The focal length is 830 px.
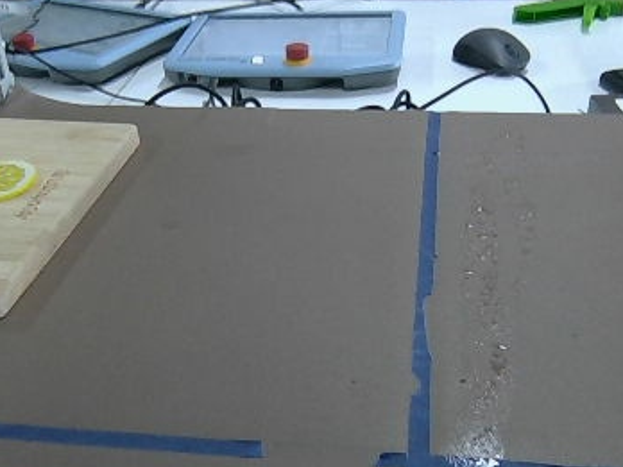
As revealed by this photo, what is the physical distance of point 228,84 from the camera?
1.033m

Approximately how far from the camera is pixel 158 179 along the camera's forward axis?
2.016ft

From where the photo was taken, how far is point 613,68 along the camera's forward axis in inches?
39.77

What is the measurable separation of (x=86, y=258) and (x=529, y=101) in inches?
24.53

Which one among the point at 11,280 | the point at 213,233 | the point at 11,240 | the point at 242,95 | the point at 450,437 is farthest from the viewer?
the point at 242,95

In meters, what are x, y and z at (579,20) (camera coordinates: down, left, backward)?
(-0.304, -0.383, -1.217)

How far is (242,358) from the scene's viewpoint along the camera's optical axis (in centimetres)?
43.5

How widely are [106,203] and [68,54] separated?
21.82 inches

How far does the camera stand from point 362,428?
0.387 meters

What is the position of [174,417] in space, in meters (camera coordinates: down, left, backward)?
(0.090, 0.067, -0.398)

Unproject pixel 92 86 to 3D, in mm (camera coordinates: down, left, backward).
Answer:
(-184, 276, -1054)

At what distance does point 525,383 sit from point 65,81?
2.725 feet

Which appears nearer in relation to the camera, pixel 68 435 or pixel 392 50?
pixel 68 435

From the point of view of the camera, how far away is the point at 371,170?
2.028ft

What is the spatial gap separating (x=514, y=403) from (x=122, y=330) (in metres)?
0.215

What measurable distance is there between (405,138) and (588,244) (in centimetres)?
19.0

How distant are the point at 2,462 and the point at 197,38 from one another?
0.826 metres

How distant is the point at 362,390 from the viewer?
41.1 centimetres

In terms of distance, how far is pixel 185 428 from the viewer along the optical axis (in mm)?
391

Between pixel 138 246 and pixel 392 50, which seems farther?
pixel 392 50

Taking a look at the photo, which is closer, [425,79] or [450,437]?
[450,437]

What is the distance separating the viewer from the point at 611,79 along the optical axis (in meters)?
0.993

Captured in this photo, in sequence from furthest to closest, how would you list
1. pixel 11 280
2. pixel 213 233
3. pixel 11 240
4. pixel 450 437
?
pixel 213 233 → pixel 11 240 → pixel 11 280 → pixel 450 437
